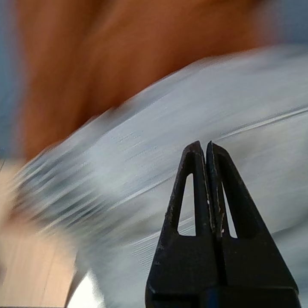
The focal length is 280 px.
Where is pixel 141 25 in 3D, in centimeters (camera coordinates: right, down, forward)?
(-0.9, -10.0, 21.5)

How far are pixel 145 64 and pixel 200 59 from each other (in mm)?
46

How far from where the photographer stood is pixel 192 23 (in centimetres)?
20.1

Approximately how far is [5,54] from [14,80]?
31 millimetres

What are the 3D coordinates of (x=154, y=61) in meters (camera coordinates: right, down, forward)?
(0.001, -0.074, 0.221)

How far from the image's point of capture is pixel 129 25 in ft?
0.72

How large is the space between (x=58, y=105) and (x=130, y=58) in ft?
0.27

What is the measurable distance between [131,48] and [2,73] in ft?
0.64

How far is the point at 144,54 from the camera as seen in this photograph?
0.732 feet

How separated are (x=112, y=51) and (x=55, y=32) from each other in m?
0.06

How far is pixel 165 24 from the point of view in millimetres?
207

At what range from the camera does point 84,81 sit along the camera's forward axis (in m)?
0.25

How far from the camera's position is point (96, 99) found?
0.25 meters

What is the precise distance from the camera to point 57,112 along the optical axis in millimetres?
265

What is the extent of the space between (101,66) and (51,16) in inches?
2.44

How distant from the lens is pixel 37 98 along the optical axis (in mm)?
268

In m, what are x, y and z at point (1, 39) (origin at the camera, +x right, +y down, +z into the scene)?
(-0.174, -0.131, 0.331)

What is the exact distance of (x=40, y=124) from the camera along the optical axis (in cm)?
27.1
